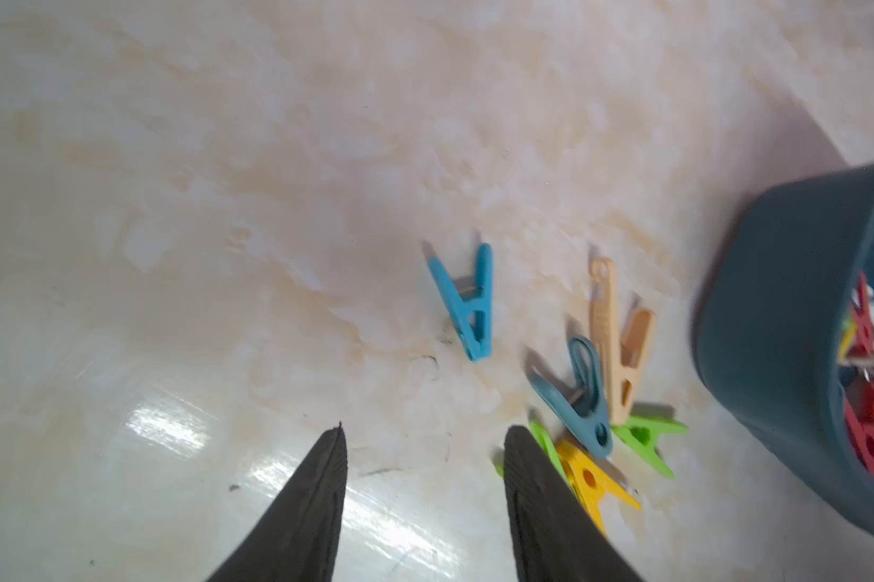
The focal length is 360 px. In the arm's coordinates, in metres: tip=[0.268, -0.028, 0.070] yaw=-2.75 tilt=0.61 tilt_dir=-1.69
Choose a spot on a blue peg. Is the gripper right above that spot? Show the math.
Blue peg: at (466, 303)
Spot straight below the gripper: (373, 389)
Offset right in the picture: about 0.038 m
Offset up in the picture: about 0.033 m
Picture right, in the arm's axes = (cos(yaw), sin(yaw)) = (cos(-2.75), sin(-2.75)) = (-0.924, -0.382)
Picture up, in the arm's axes = (-sin(yaw), cos(yaw)) = (0.382, -0.924)
Move = offset right * picture right + offset up * picture up = 0.038 * (-0.924, -0.382) + 0.033 * (0.382, -0.924) = (-0.023, -0.045) m
Target = tip + move = (0.268, -0.028) + (-0.023, -0.045) = (0.245, -0.073) m
Length of the move = sqrt((-0.023)^2 + (-0.045)^2) = 0.051 m
Lined up (within 0.02 m)? 0.051 >= 0.02, so no
